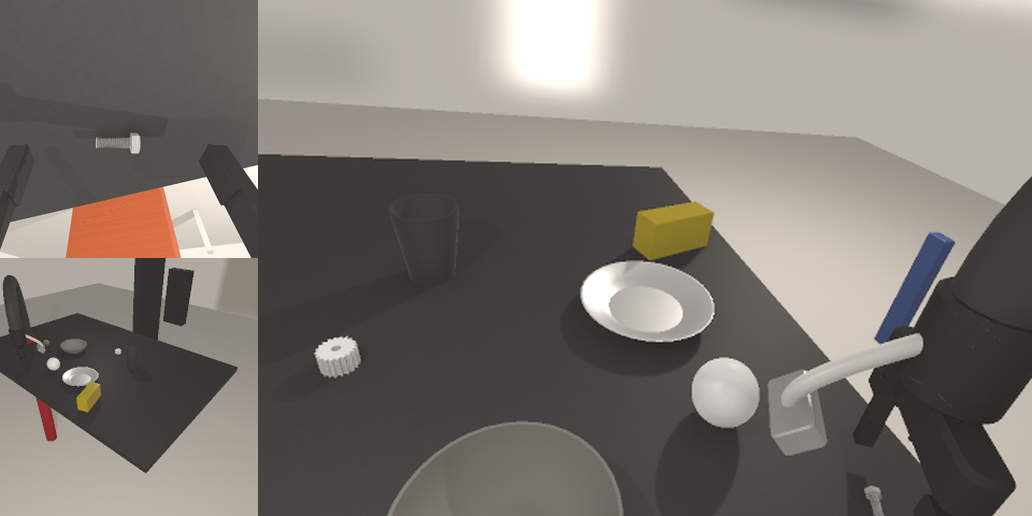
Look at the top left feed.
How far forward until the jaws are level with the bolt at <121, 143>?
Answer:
The bolt at <121, 143>: 1.0 cm.
